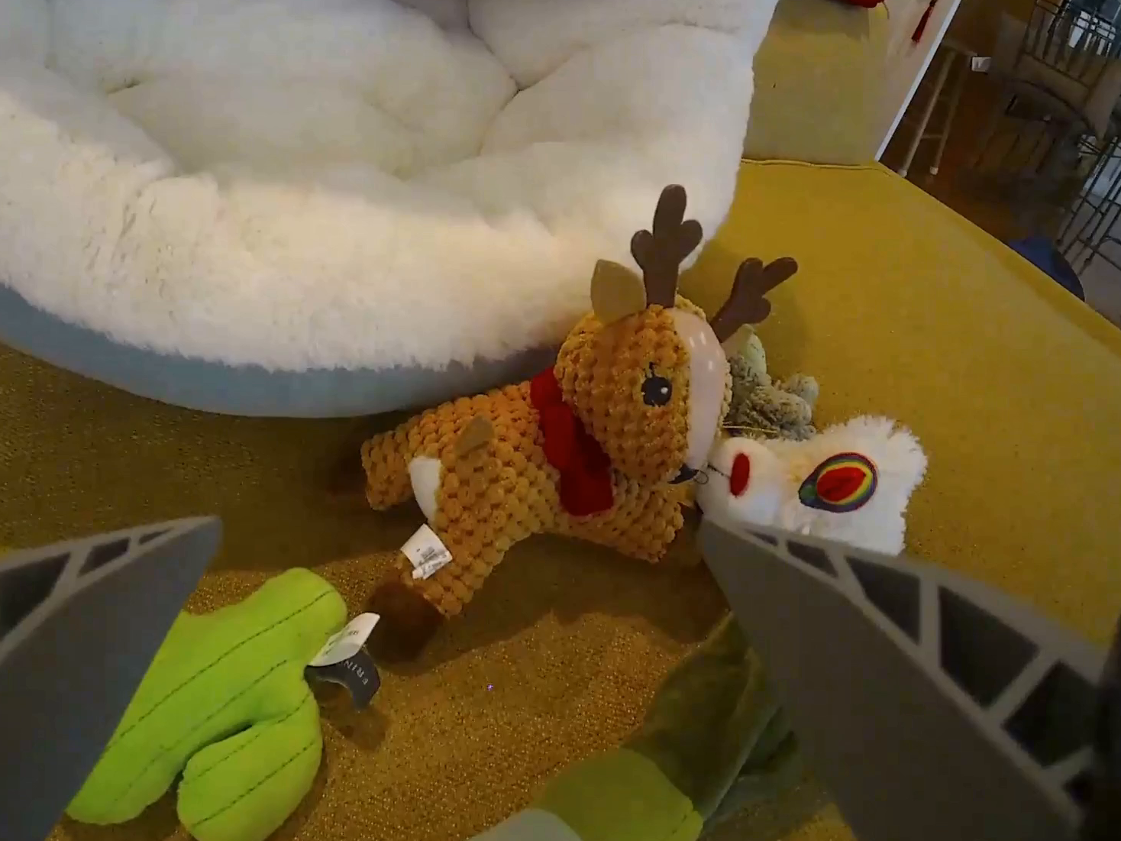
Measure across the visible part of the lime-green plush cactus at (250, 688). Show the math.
Real size: about 8.6 cm
Edges: (178, 816), (315, 575)
Apparent size = sqrt((315 - 178)^2 + (816 - 575)^2) = 277 px
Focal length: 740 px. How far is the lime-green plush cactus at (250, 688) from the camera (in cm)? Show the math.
Depth = focal length * real size / apparent size = 740 * 8.6 / 277 = 23.0 cm
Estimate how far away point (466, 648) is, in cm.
27.4
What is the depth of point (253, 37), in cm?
42.4
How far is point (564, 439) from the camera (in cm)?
28.1
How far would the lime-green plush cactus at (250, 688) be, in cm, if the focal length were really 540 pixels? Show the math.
Depth = focal length * real size / apparent size = 540 * 8.6 / 277 = 16.8 cm
